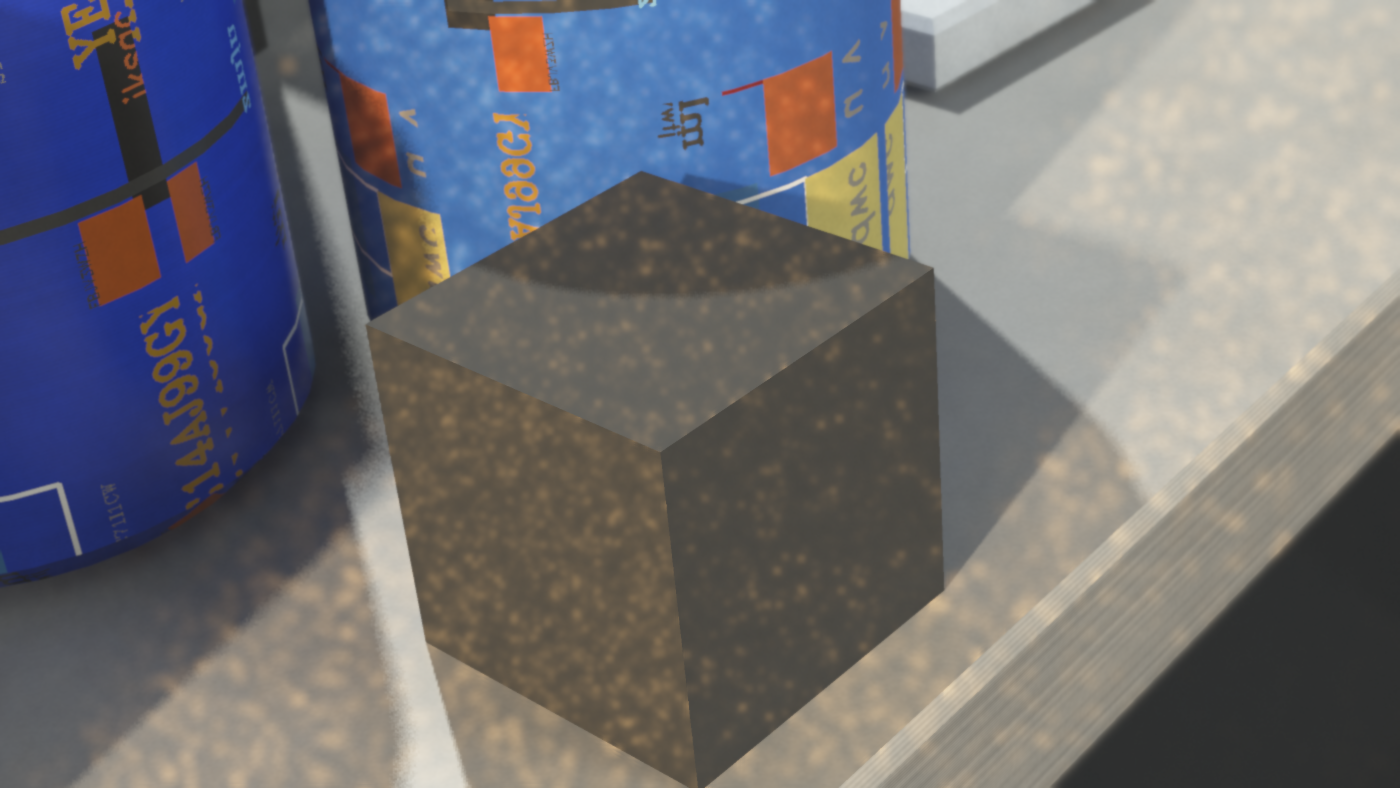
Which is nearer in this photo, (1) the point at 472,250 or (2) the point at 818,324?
(2) the point at 818,324

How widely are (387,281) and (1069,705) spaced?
10.9cm

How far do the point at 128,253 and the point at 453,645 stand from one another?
0.202ft

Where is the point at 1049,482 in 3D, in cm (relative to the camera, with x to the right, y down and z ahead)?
(4.5, 1.1, 28.5)

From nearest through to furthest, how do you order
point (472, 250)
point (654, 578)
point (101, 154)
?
point (654, 578)
point (101, 154)
point (472, 250)

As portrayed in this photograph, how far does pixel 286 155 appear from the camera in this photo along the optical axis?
390 millimetres

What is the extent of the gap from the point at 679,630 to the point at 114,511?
0.09 m

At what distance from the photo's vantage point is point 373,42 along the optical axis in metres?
0.28

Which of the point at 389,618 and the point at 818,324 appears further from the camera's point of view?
the point at 389,618

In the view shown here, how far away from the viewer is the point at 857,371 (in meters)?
0.24

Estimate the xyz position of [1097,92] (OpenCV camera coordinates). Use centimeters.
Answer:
(6.9, -5.2, 38.4)

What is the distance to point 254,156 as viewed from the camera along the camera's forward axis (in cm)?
28.7

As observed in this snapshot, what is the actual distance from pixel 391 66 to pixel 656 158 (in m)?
0.04

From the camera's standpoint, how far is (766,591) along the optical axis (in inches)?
9.39

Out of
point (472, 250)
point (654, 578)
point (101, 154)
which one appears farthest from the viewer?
point (472, 250)

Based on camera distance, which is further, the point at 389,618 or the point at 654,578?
the point at 389,618

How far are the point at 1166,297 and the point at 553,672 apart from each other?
0.395ft

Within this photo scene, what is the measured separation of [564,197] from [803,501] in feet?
0.21

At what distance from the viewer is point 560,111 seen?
0.903ft

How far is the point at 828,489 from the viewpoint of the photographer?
0.793ft

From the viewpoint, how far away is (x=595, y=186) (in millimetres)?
281

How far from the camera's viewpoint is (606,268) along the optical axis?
0.821 ft

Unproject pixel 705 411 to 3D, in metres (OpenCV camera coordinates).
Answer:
(0.001, 0.002, 0.223)
